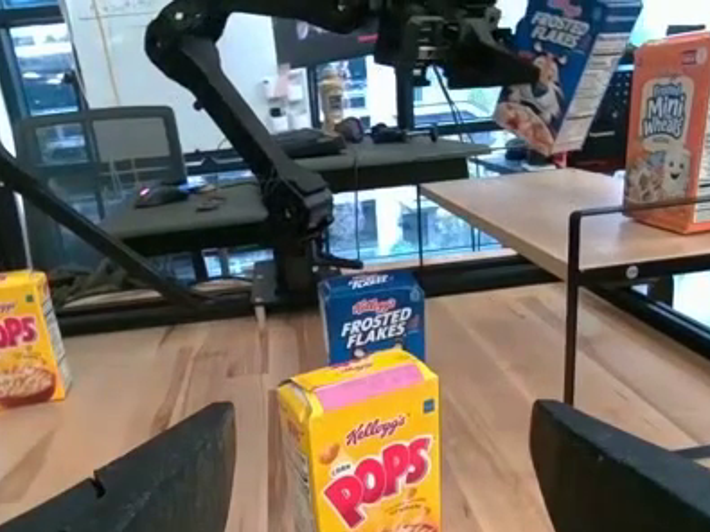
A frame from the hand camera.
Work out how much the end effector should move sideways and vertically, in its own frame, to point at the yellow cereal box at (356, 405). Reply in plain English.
The alignment correction needed for the yellow cereal box at (356, 405) in the gripper frame is 1 mm to the left and 76 mm down.
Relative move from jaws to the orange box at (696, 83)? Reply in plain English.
In gripper coordinates, the offset from the fingertips to the orange box at (696, 83) is 215 mm to the right, 70 mm up and 296 mm forward.
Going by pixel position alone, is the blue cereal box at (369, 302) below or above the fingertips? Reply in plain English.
In the photo, the blue cereal box at (369, 302) is above the fingertips.
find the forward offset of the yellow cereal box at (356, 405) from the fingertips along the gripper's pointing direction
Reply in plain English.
Along the gripper's pointing direction, the yellow cereal box at (356, 405) lies ahead of the fingertips by 147 mm.
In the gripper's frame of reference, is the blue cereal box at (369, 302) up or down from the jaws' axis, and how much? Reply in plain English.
The up/down move of the end effector in its own frame that lines it up with the blue cereal box at (369, 302) is 79 mm down.
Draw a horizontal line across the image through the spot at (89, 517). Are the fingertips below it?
No.
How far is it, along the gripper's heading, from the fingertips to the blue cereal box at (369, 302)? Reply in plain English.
The forward offset of the blue cereal box at (369, 302) from the gripper's fingertips along the gripper's pointing direction is 310 mm.
